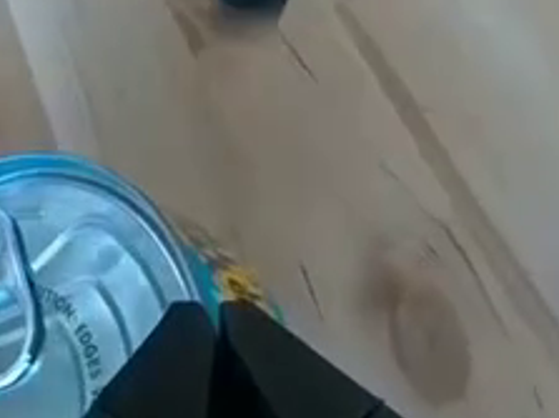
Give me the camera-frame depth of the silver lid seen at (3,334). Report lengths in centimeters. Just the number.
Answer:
12.2
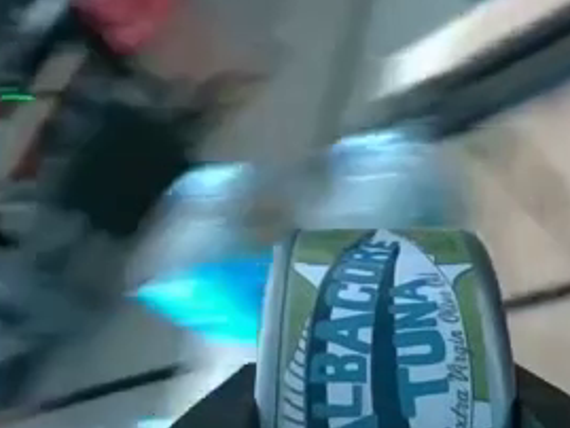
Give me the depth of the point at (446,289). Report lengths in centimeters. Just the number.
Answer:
9.7
